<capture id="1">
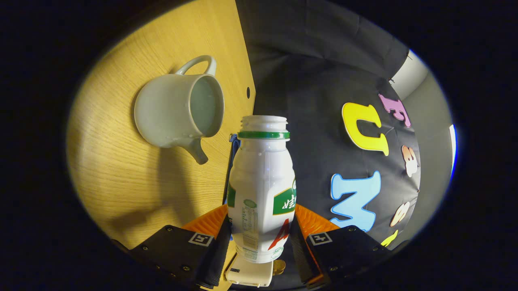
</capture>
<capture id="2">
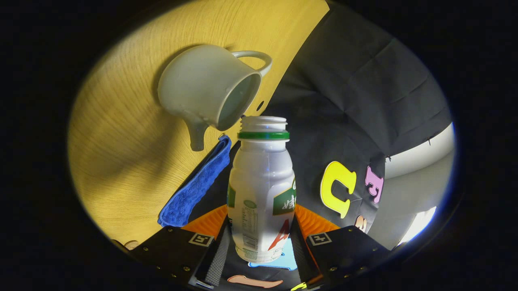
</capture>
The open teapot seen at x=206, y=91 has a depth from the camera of 64mm.
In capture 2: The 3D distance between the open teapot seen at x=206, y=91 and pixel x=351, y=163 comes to 872mm.
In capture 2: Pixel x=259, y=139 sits 83mm from the camera.
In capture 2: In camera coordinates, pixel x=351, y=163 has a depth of 671mm.
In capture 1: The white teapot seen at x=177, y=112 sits 68mm from the camera.
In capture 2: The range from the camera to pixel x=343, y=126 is 656mm.
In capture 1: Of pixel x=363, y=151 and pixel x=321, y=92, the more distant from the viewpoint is pixel x=321, y=92.
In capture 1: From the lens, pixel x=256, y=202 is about 81mm away.
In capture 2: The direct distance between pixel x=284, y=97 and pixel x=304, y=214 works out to 661mm.
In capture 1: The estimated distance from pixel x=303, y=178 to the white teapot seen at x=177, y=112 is 460mm.
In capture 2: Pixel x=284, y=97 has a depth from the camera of 638mm.
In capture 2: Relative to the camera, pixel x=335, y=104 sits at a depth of 644mm.
